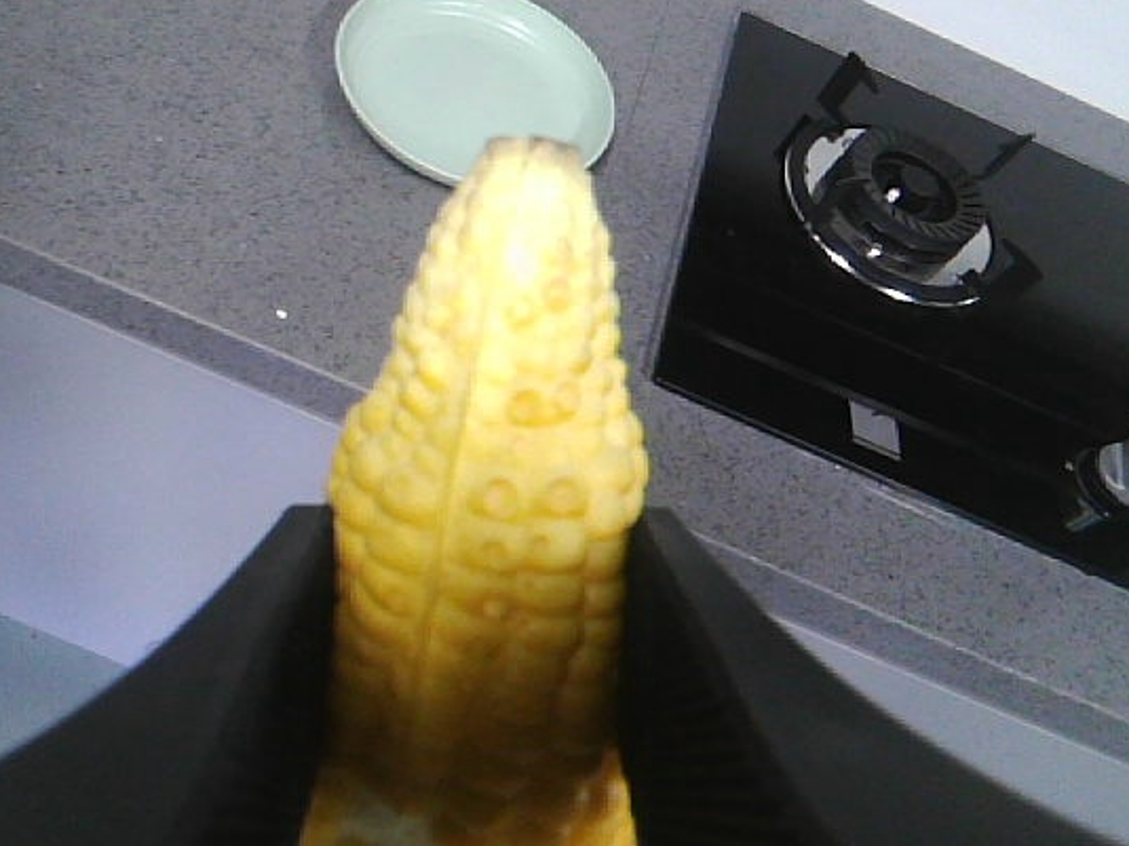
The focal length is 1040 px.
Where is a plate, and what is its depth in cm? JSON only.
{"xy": [452, 62], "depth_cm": 68.6}
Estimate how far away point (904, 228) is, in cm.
71.5
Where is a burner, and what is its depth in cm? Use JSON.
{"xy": [893, 209], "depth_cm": 72.0}
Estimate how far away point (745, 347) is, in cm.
65.1
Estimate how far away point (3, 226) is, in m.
0.560
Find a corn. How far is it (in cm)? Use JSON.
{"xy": [490, 463], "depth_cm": 10.3}
